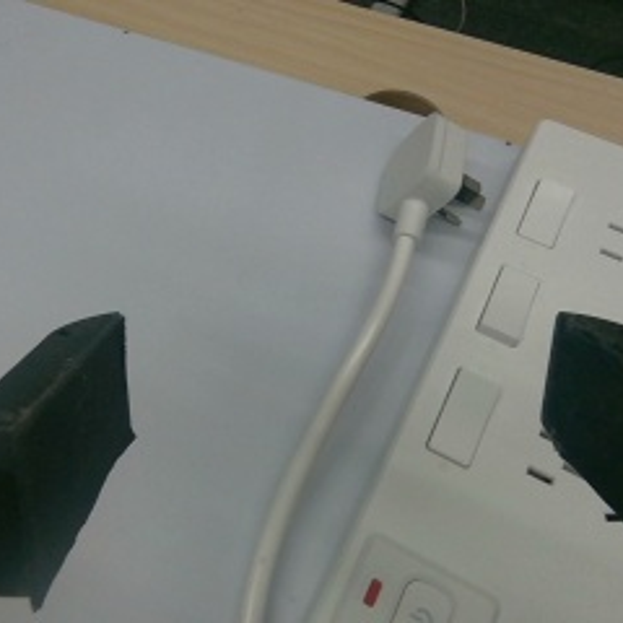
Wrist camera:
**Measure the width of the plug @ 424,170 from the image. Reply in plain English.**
I'd say 4.3 centimetres.

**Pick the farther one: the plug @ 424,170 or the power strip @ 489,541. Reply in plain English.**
The plug is deeper.

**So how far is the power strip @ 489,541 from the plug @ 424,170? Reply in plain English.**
~12.7 centimetres

